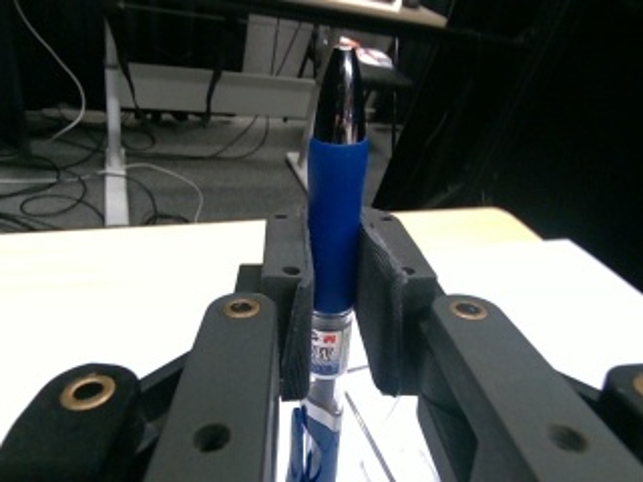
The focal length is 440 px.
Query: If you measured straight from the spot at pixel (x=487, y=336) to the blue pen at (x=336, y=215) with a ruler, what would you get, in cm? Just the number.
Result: 4.3
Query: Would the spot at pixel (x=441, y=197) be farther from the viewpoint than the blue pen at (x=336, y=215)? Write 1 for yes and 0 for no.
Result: 1
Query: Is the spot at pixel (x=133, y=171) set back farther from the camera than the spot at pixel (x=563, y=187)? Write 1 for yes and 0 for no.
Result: 1
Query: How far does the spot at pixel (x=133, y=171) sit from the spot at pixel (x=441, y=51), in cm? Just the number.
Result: 109.4
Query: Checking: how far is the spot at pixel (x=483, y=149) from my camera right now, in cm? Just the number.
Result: 125.2
